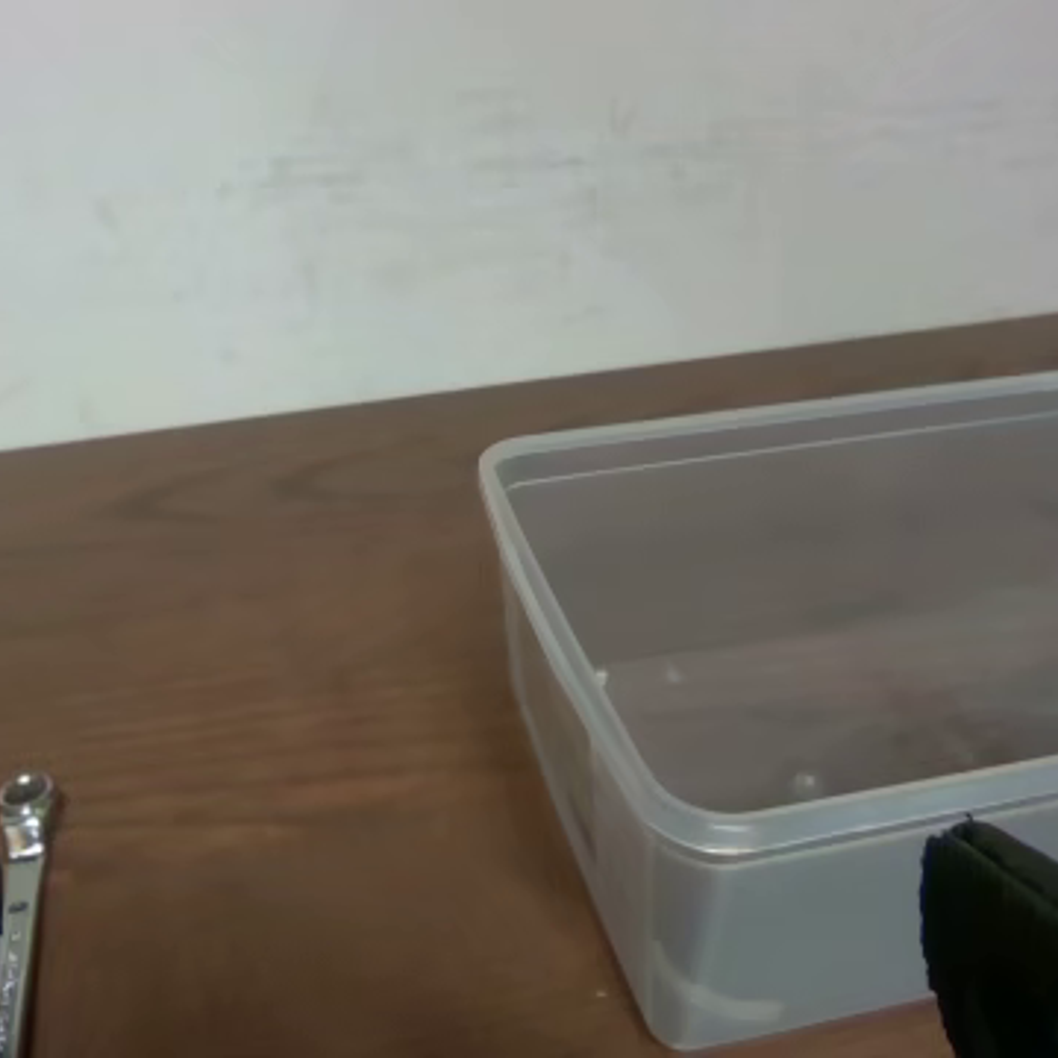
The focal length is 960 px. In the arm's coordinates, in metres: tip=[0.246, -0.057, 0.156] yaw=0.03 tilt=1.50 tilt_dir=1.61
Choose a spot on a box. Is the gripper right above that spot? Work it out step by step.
Box: pixel (1000, 601)
Where the gripper would land: below the picture
Error right in the picture ≈ 0.227 m
Error up in the picture ≈ 0.277 m
Picture right, in the arm's axes = (cos(yaw), sin(yaw)) = (cos(0.03), sin(0.03)) = (1.000, 0.030)
Picture up, in the arm's axes = (-sin(yaw), cos(yaw)) = (-0.030, 1.000)
Move = error right × picture right + error up × picture up = 0.227 × (1.000, 0.030) + 0.277 × (-0.030, 1.000) = (0.219, 0.284) m
New position = tip + move = (0.246, -0.057) + (0.219, 0.284) = (0.465, 0.227) m
Length of the move = √(0.219² + 0.284²) = 0.359 m
Lined up (within 0.02 m)? 0.359 ≥ 0.02, so no
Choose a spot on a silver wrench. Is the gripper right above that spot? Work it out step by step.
Silver wrench: pixel (27, 794)
Where the gripper would land: below the picture
Error right in the picture ≈ -0.158 m
Error up in the picture ≈ 0.174 m
Picture right, in the arm's axes = (cos(yaw), sin(yaw)) = (cos(0.03), sin(0.03)) = (1.000, 0.030)
Picture up, in the arm's axes = (-sin(yaw), cos(yaw)) = (-0.030, 1.000)
Move = error right × picture right + error up × picture up = -0.158 × (1.000, 0.030) + 0.174 × (-0.030, 1.000) = (-0.163, 0.169) m
New position = tip + move = (0.246, -0.057) + (-0.163, 0.169) = (0.083, 0.112) m
Length of the move = √((-0.163)² + 0.169²) = 0.235 m
Lined up (within 0.02 m)? 0.235 ≥ 0.02, so no
